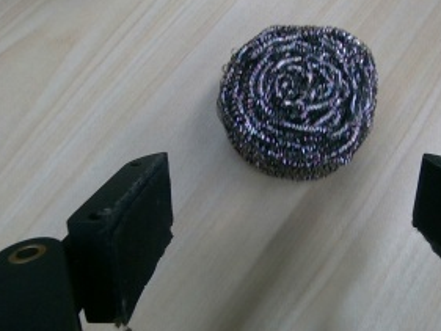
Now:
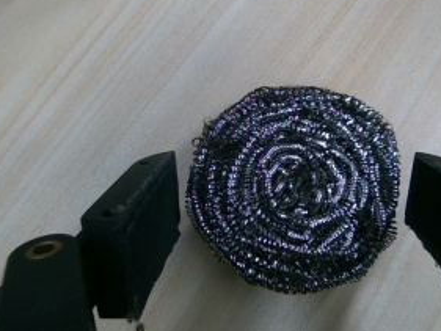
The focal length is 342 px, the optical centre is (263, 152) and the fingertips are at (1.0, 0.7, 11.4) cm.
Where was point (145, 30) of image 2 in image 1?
[187, 1]
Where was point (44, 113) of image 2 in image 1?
[109, 59]
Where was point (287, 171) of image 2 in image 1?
[291, 76]
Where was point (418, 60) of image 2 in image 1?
[404, 25]
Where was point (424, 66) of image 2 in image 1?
[409, 30]
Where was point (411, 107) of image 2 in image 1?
[397, 61]
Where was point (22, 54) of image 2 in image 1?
[94, 17]
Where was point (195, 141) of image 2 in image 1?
[224, 67]
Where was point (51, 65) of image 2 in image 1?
[115, 25]
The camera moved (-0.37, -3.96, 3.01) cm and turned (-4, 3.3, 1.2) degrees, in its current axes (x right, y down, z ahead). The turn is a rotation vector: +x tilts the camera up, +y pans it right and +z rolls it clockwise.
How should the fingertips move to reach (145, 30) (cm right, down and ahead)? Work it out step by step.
Match in image 1: (187, 1)
Lens distortion: small
Without the rotation = (187, 1) rotated by (4, -3.3, -1.2) degrees = (159, -29)
Parallax in y = -29 − 30 = -59 px
Pixels from centre = -29 − 152 = -181 px
Depth = (focal length × move down − pixels from centre × move ahead) ÷ parallax = (342 × (-3.96) − (-181) × 3.01) ÷ (-59) = (-1354.32 − (-544.81)) ÷ (-59) = -809.51 ÷ (-59) = 13.7 cm
Right of the camera = (x − centre x) × depth ÷ focal length = (145 − 263) × 13.7 ÷ 342 = -4.7 cm
Down from the camera = (y − centre y) × depth ÷ focal length = (30 − 152) × 13.7 ÷ 342 = -4.9 cm
From the fingertips = (right, down, depth) − fingertips = (-4.7, -4.9, 13.7) − (1.0, 0.7, 11.4) = (-5.7, -5.6, 2.3) cm
Is that point where the fingertips would close? no
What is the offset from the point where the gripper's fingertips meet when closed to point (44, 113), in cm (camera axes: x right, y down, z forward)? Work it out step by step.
Match in image 1: (109, 59)
Lens distortion: small
Without the rotation = (109, 59) rotated by (4, -3.3, -1.2) degrees = (79, 33)
Parallax in y = 33 − 113 = -80 px
Pixels from centre = 33 − 152 = -119 px
Depth = (focal length × move down − pixels from centre × move ahead) ÷ parallax = (342 × (-3.96) − (-119) × 3.01) ÷ (-80) = (-1354.32 − (-358.19)) ÷ (-80) = -996.13 ÷ (-80) = 12.5 cm
Right of the camera = (x − centre x) × depth ÷ focal length = (44 − 263) × 12.5 ÷ 342 = -8.0 cm
Down from the camera = (y − centre y) × depth ÷ focal length = (113 − 152) × 12.5 ÷ 342 = -1.4 cm
From the fingertips = (right, down, depth) − fingertips = (-8.0, -1.4, 12.5) − (1.0, 0.7, 11.4) = (-9.0, -2.1, 1.1) cm
Is that point where the fingertips would close? no
